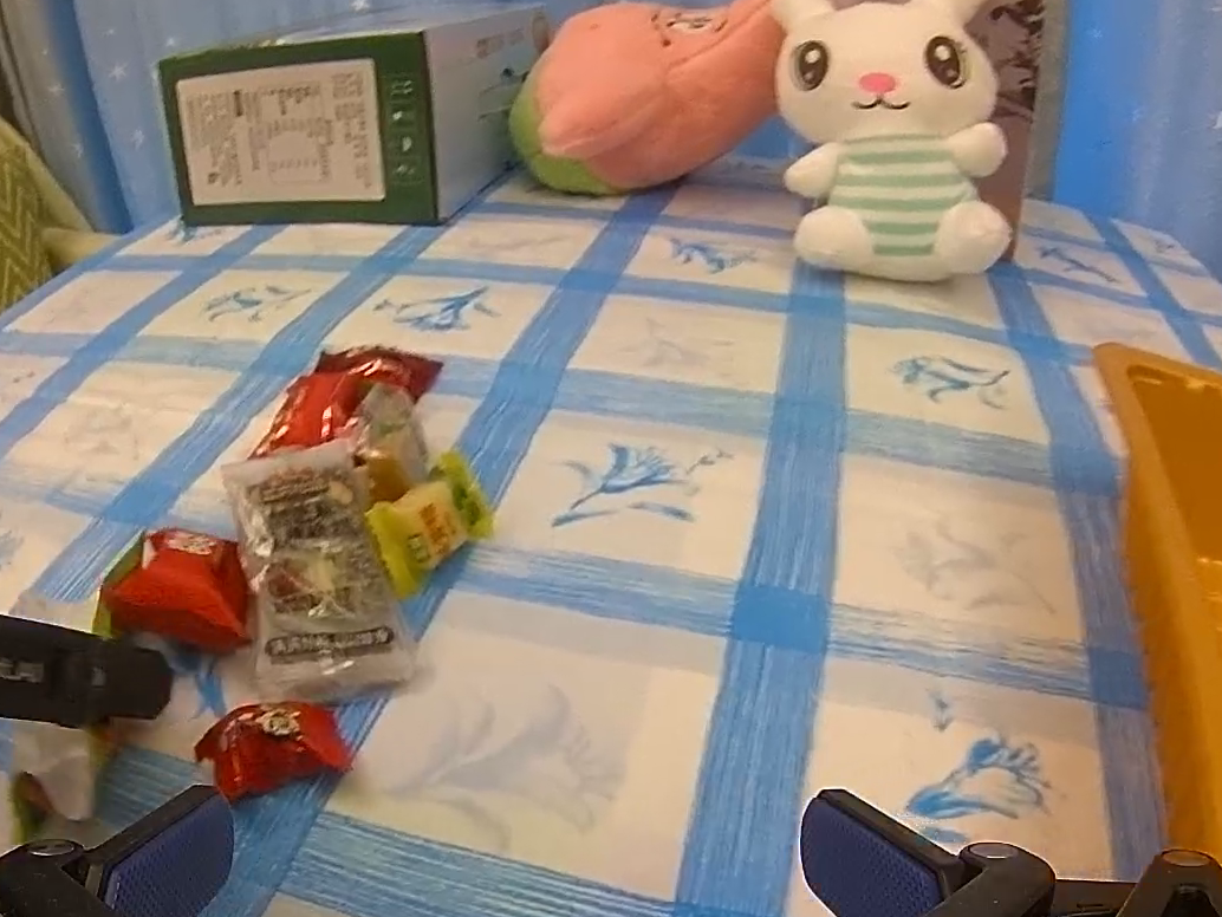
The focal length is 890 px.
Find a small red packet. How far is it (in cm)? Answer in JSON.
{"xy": [278, 742], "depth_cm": 21.9}
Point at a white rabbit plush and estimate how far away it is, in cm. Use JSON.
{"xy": [886, 122], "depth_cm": 38.8}
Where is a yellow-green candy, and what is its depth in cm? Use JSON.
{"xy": [428, 521], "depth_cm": 27.7}
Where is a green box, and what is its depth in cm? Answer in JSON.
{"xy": [331, 122], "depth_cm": 49.8}
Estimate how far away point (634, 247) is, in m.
0.482
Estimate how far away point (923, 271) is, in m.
0.422
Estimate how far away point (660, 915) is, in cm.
19.4
